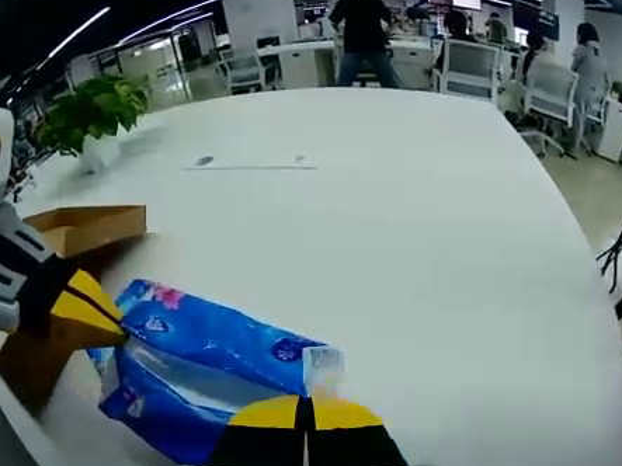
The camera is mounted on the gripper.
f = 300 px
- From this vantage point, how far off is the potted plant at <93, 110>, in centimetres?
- 60.2 cm
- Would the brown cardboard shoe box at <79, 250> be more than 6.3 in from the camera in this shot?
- yes
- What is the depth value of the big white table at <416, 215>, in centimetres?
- 36.8 cm
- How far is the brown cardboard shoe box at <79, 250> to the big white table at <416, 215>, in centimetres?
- 42.9 cm
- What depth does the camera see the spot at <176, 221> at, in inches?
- 16.9 in
